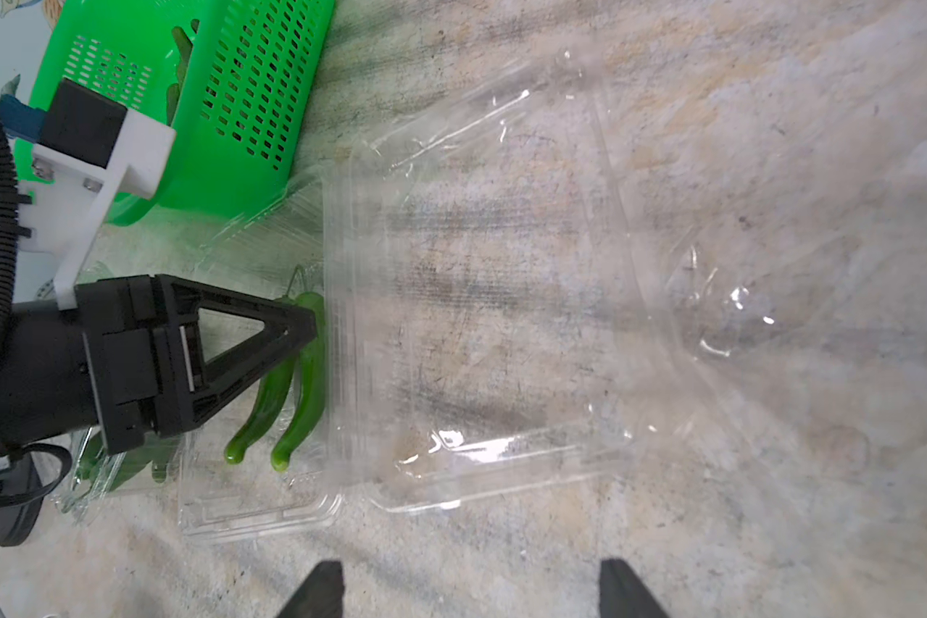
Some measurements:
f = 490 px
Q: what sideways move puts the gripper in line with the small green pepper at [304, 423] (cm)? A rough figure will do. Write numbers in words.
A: Left: ten centimetres
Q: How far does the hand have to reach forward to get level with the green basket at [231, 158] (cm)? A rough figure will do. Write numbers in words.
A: Twenty-seven centimetres
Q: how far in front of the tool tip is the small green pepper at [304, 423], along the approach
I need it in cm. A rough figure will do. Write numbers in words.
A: Seventeen centimetres
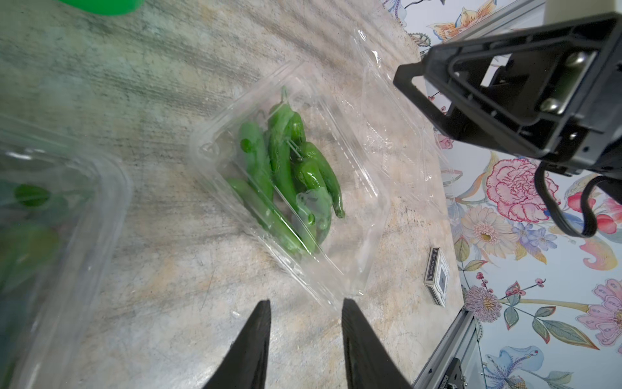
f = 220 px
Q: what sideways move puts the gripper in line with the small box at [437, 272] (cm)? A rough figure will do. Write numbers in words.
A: Right: twenty-six centimetres
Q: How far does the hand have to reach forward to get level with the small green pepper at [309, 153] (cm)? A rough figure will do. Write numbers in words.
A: Twelve centimetres
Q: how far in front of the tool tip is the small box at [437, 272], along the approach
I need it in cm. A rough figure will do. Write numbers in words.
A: Twenty-six centimetres
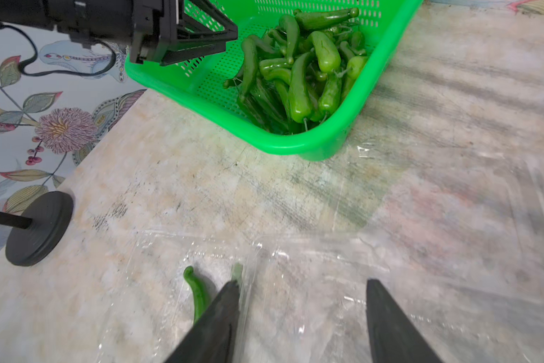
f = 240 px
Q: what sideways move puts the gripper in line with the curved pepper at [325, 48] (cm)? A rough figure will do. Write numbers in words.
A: Right: two centimetres
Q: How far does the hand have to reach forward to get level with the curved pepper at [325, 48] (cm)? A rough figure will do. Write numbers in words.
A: Twenty-one centimetres
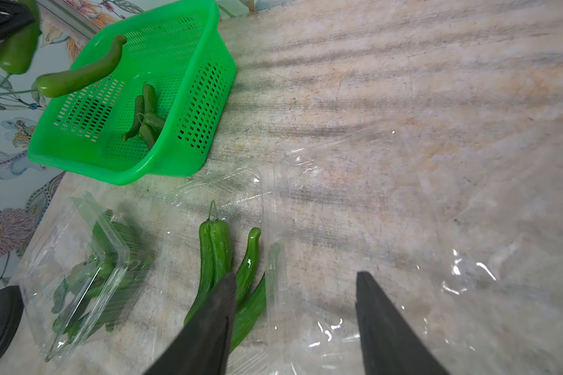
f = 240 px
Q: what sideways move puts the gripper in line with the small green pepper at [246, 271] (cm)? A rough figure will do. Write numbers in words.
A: Left: five centimetres
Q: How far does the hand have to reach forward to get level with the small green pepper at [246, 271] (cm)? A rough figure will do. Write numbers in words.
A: Eleven centimetres
